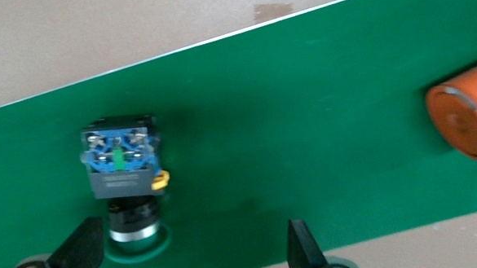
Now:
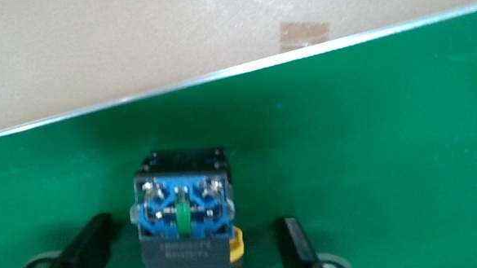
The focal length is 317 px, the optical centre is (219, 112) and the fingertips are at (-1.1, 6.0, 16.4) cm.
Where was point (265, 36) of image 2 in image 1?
[242, 16]
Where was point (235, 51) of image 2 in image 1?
[218, 29]
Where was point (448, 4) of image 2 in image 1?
out of view
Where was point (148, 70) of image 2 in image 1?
[149, 47]
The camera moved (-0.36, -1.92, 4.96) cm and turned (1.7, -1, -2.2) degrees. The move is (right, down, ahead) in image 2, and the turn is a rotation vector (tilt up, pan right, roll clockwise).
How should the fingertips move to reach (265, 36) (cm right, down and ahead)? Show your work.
In image 1: (242, 16)
Lens distortion: small
With the camera's turn undone = (242, 16) rotated by (-1.7, 1, 2.2) degrees = (251, 27)
Shift in x = 251 − 265 = -14 px
Pixels from centre = 251 − 219 = 32 px
Depth = (focal length × move right − pixels from centre × move ahead) / shift = (317 × (-0.36) − 32 × 4.96) / (-14) = (-114.12 − 158.72) / (-14) = -272.84 / (-14) = 19.5 cm
Right of the camera = (x − centre x) × depth / focal length = (265 − 219) × 19.5 / 317 = 2.8 cm
Down from the camera = (y − centre y) × depth / focal length = (36 − 112) × 19.5 / 317 = -4.7 cm
From the fingertips = (right, down, depth) − fingertips = (2.8, -4.7, 19.5) − (-1.1, 6.0, 16.4) = (3.9, -10.7, 3.1) cm
Between the fingers? no
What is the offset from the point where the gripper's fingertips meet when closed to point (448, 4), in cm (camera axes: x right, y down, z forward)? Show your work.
In image 1: out of view, so can't triangulate
Depth ≈ 18.4 cm
Right of the camera ≈ 13.5 cm
Down from the camera ≈ -6.4 cm
From the fingertips = (right, down, depth) − fingertips = (13.5, -6.4, 18.4) − (-1.1, 6.0, 16.4) = (14.6, -12.4, 2.0) cm
Between the fingers? no
